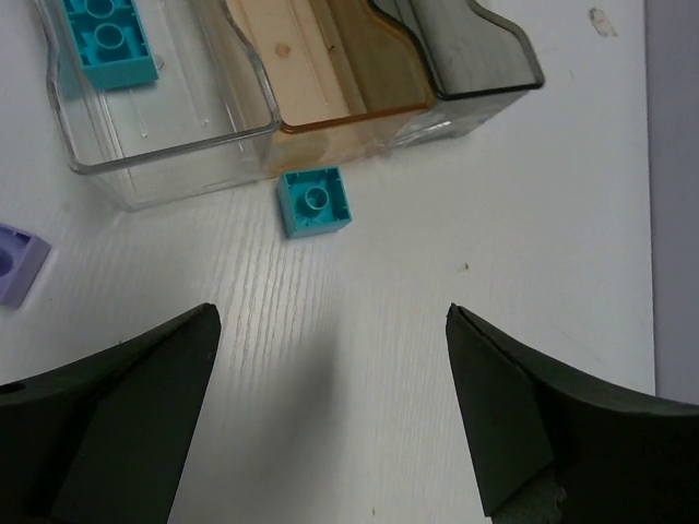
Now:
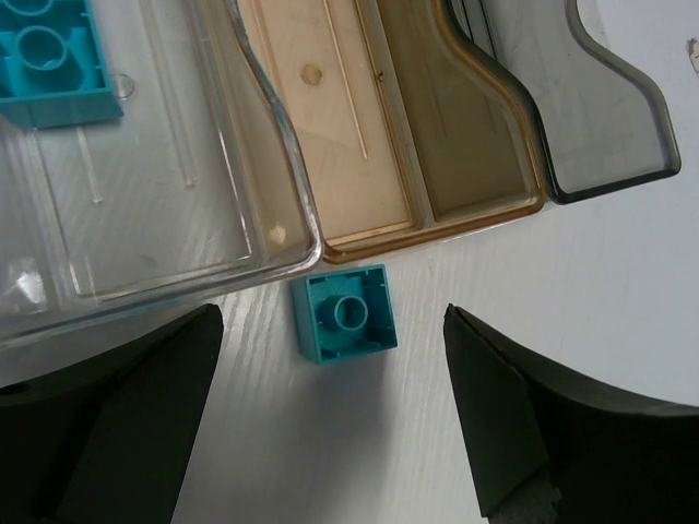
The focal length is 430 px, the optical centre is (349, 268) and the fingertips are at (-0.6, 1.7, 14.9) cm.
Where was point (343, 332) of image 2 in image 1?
[312, 211]
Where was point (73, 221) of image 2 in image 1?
[130, 148]
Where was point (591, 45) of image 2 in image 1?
[478, 9]
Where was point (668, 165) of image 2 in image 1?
[536, 81]
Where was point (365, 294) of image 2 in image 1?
[326, 185]
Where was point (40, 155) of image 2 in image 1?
[108, 108]
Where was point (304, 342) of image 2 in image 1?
[288, 228]
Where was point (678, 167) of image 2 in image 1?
[542, 81]
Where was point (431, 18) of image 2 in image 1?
[357, 1]
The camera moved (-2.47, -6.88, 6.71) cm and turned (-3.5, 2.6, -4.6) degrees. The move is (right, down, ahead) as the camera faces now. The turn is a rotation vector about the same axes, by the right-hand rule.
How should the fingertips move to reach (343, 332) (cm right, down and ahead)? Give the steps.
Same point in image 1: (312, 211)
Lens distortion: small
Without the rotation = (312, 211) rotated by (3.5, -2.6, 4.6) degrees = (298, 180)
Parallax in y = 180 - 332 = -152 px
Pixels from centre = 180 - 268 = -88 px
Depth = (focal length * move down - pixels from centre * move ahead) / parallax = (430 * (-6.88) - (-88) * 6.71) / (-152) = (-2958.4 - (-590.48)) / (-152) = -2367.92 / (-152) = 15.6 cm
Right of the camera = (x - centre x) * depth / focal length = (343 - 349) * 15.6 / 430 = -0.2 cm
Down from the camera = (y - centre y) * depth / focal length = (332 - 268) * 15.6 / 430 = 2.3 cm
Offset = (right, down, depth) - fingertips = (-0.2, 2.3, 15.6) - (-0.6, 1.7, 14.9) = (0.4, 0.6, 0.7) cm
Is that point where the fingertips would close? yes
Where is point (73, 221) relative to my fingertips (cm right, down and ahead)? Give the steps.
Same point in image 1: (130, 148)
Lens distortion: small
Without the rotation = (130, 148) rotated by (3.5, -2.6, 4.6) degrees = (112, 97)
Parallax in y = 97 - 221 = -124 px
Pixels from centre = 97 - 268 = -171 px
Depth = (focal length * move down - pixels from centre * move ahead) / parallax = (430 * (-6.88) - (-171) * 6.71) / (-124) = (-2958.4 - (-1147.41)) / (-124) = -1810.99 / (-124) = 14.6 cm
Right of the camera = (x - centre x) * depth / focal length = (73 - 349) * 14.6 / 430 = -9.4 cm
Down from the camera = (y - centre y) * depth / focal length = (221 - 268) * 14.6 / 430 = -1.6 cm
Offset = (right, down, depth) - fingertips = (-9.4, -1.6, 14.6) - (-0.6, 1.7, 14.9) = (-8.8, -3.3, -0.3) cm
Is that point where the fingertips would close? no
